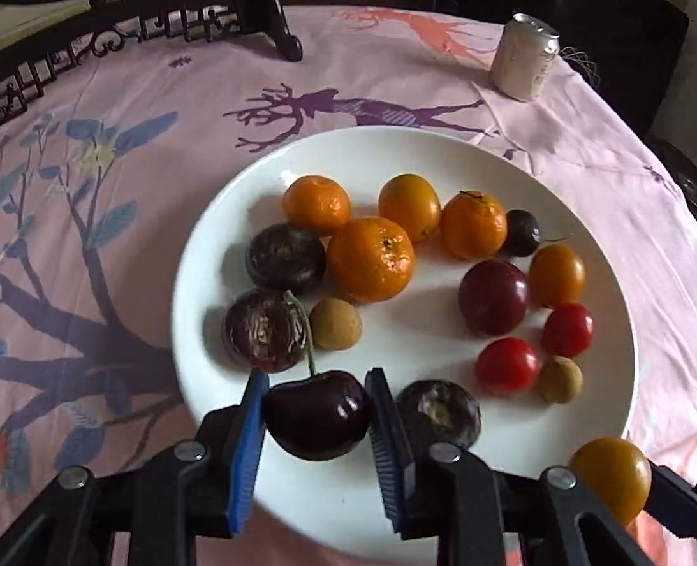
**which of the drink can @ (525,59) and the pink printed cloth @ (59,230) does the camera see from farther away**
drink can

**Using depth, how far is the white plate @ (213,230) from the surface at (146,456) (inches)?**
4.7

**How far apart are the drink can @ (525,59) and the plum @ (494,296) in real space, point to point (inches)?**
11.9

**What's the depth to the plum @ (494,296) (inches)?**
7.3

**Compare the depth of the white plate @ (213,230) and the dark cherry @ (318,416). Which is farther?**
white plate

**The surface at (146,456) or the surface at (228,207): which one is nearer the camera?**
surface at (146,456)

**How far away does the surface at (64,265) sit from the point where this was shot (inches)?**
8.1

